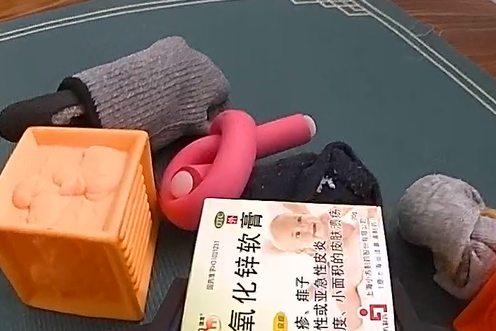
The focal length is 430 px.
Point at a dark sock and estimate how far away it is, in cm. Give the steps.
Location: (322, 173)
Edges: (253, 169), (373, 173)
Size in pixels = √((373 − 253)² + (173 − 169)²) = 120 px
Real size ≈ 4.9 cm
Distance from the camera = focal length × real size ÷ size in pixels = 430 × 4.9 ÷ 120 = 17.6 cm
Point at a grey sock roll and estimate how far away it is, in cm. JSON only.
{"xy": [153, 88], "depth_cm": 18.8}
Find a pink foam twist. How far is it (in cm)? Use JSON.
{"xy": [223, 166], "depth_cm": 16.6}
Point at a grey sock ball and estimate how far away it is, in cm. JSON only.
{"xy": [455, 236], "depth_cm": 15.5}
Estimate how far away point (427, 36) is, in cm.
38.5
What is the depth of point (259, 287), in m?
0.098
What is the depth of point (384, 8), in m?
0.421
